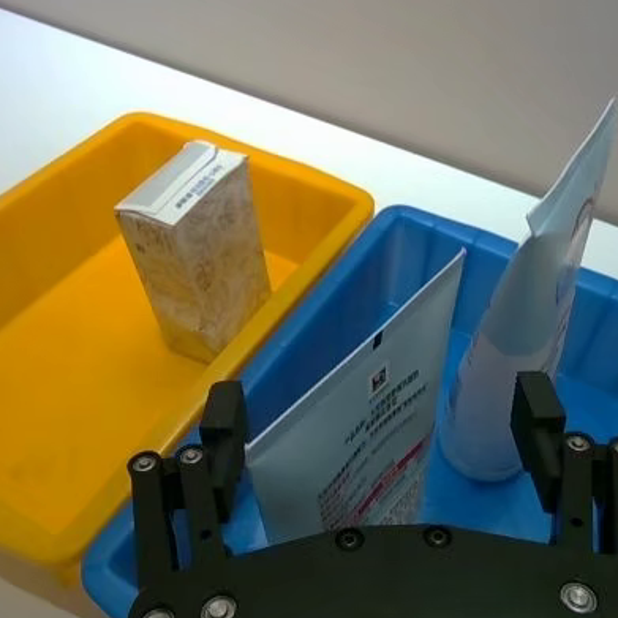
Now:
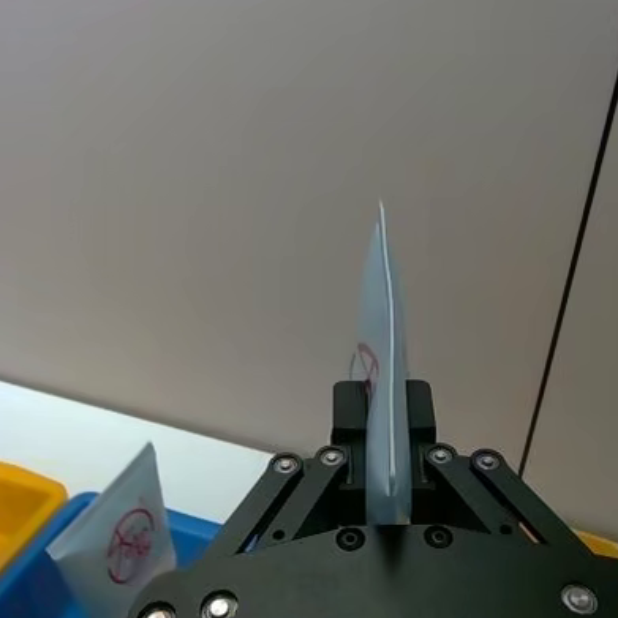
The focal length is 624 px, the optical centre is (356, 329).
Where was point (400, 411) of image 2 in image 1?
moved
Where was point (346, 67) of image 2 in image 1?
out of view
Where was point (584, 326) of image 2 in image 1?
out of view
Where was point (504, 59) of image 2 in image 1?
out of view
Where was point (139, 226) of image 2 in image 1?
out of view
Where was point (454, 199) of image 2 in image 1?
out of view
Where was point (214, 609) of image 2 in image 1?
on the gripper
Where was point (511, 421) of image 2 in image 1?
out of view
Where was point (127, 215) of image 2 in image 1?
out of view
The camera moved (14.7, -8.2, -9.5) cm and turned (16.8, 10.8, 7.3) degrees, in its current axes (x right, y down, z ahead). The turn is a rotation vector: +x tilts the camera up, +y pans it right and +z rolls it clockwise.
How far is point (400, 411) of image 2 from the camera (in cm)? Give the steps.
In image 1: it moved, so can't triangulate
Depth: about 15.7 cm
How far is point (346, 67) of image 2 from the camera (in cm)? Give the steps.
In image 1: out of view, so can't triangulate
Depth: about 35.5 cm
